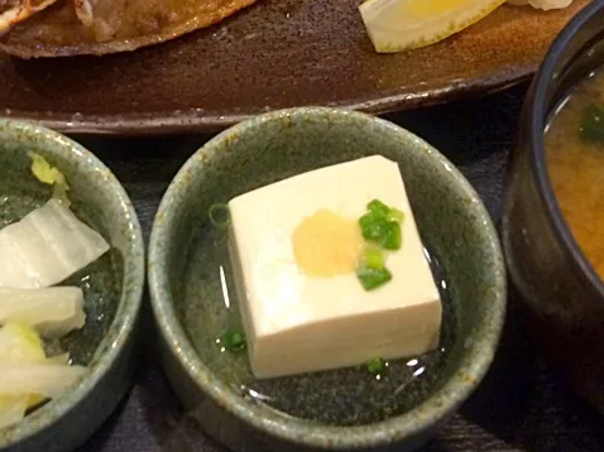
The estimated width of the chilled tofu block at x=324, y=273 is 0.043 m.
